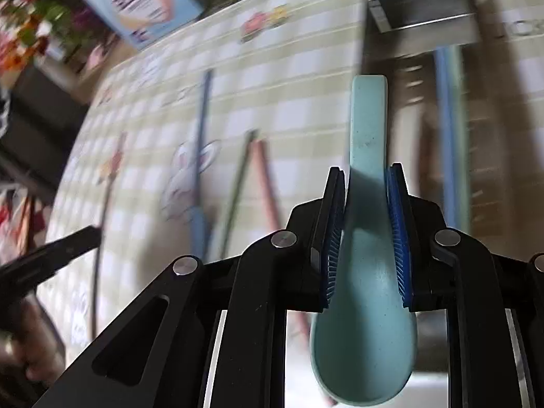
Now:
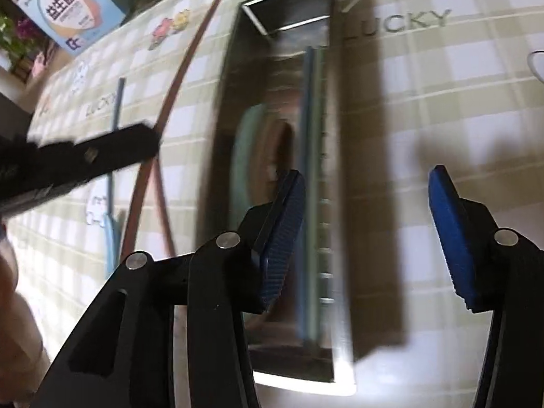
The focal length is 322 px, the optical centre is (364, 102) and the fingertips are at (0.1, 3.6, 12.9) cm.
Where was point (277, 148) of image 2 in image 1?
[417, 142]
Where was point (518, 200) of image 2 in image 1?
out of view
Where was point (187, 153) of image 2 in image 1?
[303, 147]
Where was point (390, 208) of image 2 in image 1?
[539, 198]
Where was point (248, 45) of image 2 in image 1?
[372, 40]
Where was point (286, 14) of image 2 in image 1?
[408, 13]
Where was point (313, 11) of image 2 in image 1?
[438, 11]
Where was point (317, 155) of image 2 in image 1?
[466, 148]
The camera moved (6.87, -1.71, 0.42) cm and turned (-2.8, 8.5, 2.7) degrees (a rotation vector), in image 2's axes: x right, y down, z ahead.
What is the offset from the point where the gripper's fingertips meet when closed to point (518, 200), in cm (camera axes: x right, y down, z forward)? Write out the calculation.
In image 1: out of view, so can't triangulate
Depth ≈ 16.4 cm
Right of the camera ≈ 8.9 cm
Down from the camera ≈ 5.7 cm
Offset = (right, down, depth) - fingertips = (8.9, 5.7, 16.4) - (0.1, 3.6, 12.9) = (8.8, 2.1, 3.5) cm
Would the fingertips close on that exact spot? no
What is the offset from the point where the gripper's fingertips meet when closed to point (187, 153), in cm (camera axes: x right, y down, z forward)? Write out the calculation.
In image 1: (303, 147)
Lens distortion: too large to triangulate
Depth ≈ 25.0 cm
Right of the camera ≈ -15.6 cm
Down from the camera ≈ 4.6 cm
Offset = (right, down, depth) - fingertips = (-15.6, 4.6, 25.0) - (0.1, 3.6, 12.9) = (-15.7, 1.0, 12.1) cm
Would the fingertips close on that exact spot? no
